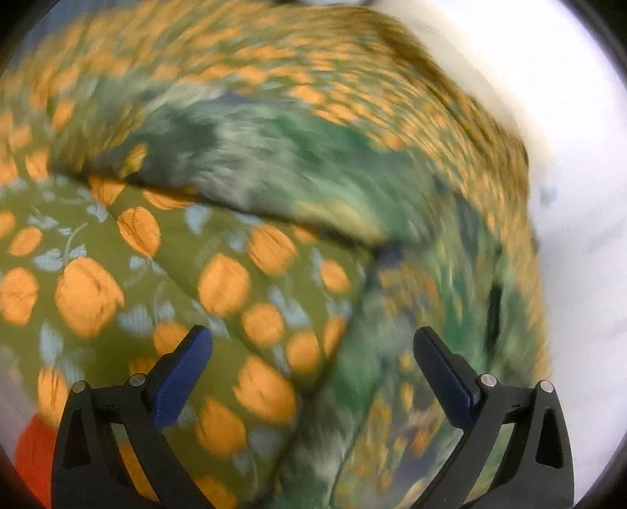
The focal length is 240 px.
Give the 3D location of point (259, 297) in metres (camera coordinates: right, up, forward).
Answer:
(-0.034, -0.022, 0.159)

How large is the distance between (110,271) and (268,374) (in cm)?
11.9

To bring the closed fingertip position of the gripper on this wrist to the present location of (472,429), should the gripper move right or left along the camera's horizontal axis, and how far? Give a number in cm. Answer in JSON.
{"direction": "right", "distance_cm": 4.4}

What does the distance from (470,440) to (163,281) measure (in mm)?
163

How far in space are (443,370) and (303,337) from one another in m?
0.10

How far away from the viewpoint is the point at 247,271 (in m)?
0.16

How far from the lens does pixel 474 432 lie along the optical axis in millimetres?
42

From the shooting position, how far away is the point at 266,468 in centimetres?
11.9

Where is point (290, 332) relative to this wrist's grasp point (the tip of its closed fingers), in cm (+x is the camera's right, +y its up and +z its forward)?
(-1.4, -1.2, 3.2)

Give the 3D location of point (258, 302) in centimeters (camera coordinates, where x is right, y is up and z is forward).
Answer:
(-3.5, -2.5, 15.7)

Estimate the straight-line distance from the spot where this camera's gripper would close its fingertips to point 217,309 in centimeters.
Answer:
6.0

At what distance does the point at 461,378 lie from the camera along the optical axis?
68 millimetres

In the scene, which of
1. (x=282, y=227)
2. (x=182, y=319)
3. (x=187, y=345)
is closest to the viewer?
(x=187, y=345)

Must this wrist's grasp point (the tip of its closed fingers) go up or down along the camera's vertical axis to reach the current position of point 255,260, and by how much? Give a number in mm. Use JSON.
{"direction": "up", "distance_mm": 38}

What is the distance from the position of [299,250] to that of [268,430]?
13.2cm

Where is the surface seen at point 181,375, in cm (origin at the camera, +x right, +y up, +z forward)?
(-4.9, -4.2, 7.6)

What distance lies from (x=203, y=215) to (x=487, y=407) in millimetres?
187

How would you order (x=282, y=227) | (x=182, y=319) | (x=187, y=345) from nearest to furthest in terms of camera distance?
1. (x=187, y=345)
2. (x=182, y=319)
3. (x=282, y=227)

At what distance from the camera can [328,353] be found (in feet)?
0.56

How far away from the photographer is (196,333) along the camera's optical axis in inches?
3.87

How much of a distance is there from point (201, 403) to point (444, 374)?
12.8 cm

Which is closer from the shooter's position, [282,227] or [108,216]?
[108,216]

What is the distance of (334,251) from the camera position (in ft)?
0.66

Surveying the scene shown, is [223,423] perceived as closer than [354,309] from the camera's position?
Yes

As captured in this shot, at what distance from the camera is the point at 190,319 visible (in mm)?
129

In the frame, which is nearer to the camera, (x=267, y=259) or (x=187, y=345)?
(x=187, y=345)

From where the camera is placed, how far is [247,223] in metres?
0.17
